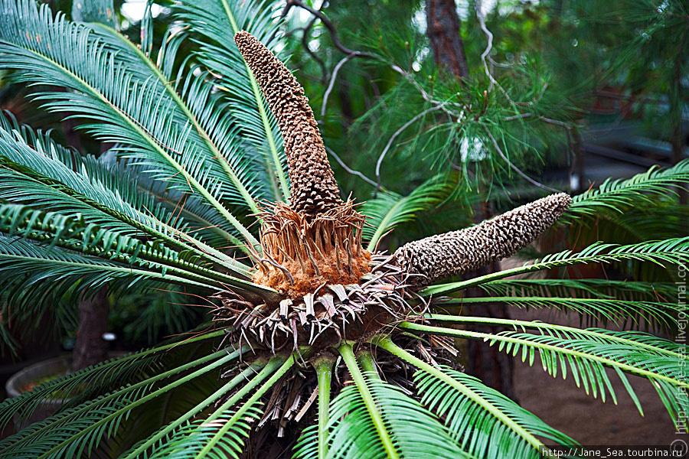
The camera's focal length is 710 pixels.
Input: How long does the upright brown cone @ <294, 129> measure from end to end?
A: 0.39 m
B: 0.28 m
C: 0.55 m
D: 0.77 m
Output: A: 0.39 m
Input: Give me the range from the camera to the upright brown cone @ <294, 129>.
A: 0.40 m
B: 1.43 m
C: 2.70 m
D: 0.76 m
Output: B: 1.43 m
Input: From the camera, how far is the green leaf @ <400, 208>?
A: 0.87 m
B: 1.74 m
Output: B: 1.74 m
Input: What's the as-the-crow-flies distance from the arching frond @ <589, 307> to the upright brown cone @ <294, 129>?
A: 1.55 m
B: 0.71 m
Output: B: 0.71 m
